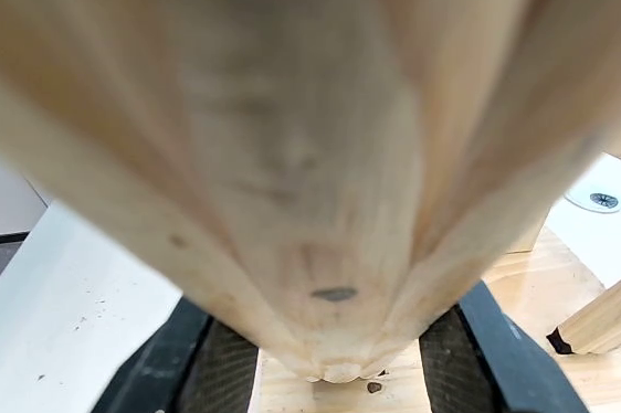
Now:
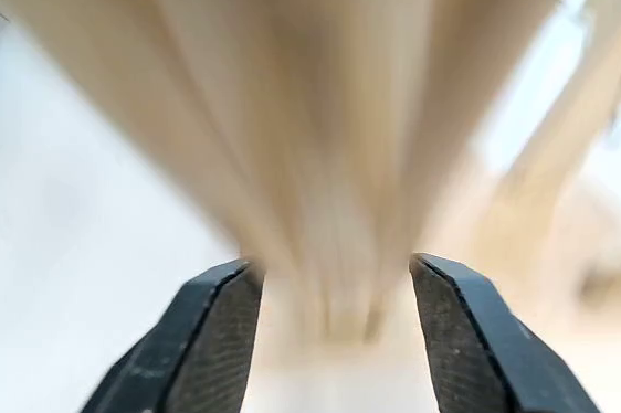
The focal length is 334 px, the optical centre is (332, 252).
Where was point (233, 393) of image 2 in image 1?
on the gripper
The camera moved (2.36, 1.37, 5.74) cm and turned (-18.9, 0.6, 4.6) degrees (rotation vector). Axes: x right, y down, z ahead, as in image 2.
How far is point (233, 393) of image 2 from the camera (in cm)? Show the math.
Match in image 1: it moves with the camera, so can't triangulate
Depth ≈ 7.8 cm
